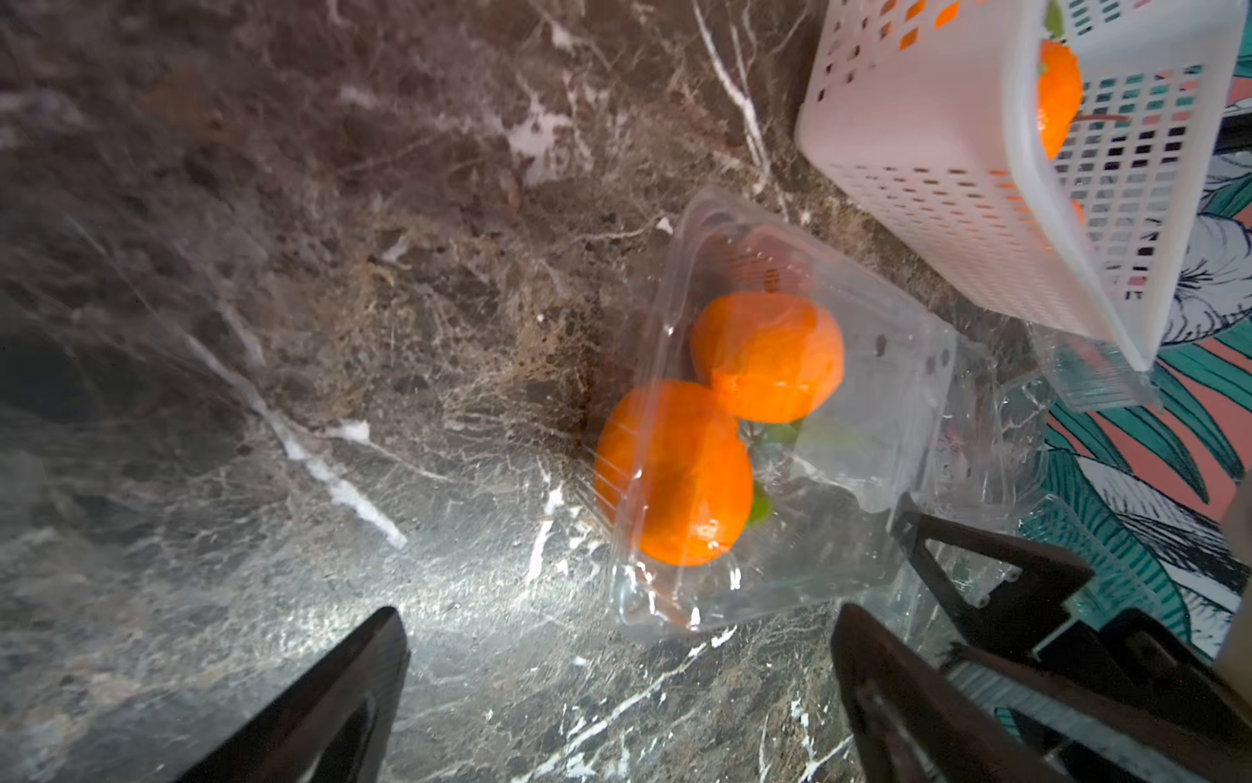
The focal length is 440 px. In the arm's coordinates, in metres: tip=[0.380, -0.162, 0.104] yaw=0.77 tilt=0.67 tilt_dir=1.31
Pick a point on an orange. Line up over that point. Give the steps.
Orange: at (693, 479)
Going straight down, the gripper lands at: (485, 492)
Error right in the picture: about 0.054 m
Error up in the picture: about 0.010 m
Picture right, in the arm's axes = (cos(yaw), sin(yaw)) = (cos(0.77), sin(0.77)) = (0.718, 0.696)
Picture up, in the arm's axes = (-sin(yaw), cos(yaw)) = (-0.696, 0.718)
Move = error right * picture right + error up * picture up = 0.054 * (0.718, 0.696) + 0.010 * (-0.696, 0.718) = (0.032, 0.045) m
Target = tip + move = (0.380, -0.162) + (0.032, 0.045) = (0.412, -0.117) m
Distance to move = sqrt(0.032^2 + 0.045^2) = 0.055 m
Lined up before the move (within 0.02 m)? 0.055 >= 0.02, so no
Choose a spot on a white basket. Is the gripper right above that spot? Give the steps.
White basket: at (919, 126)
Going straight down, the gripper lands at: (485, 492)
Error right in the picture: about 0.146 m
Error up in the picture: about 0.127 m
Picture right, in the arm's axes = (cos(yaw), sin(yaw)) = (cos(0.77), sin(0.77)) = (0.718, 0.696)
Picture up, in the arm's axes = (-sin(yaw), cos(yaw)) = (-0.696, 0.718)
Move = error right * picture right + error up * picture up = 0.146 * (0.718, 0.696) + 0.127 * (-0.696, 0.718) = (0.016, 0.193) m
Target = tip + move = (0.380, -0.162) + (0.016, 0.193) = (0.396, 0.031) m
Distance to move = sqrt(0.016^2 + 0.193^2) = 0.194 m
Lined up (within 0.02 m)? 0.194 >= 0.02, so no
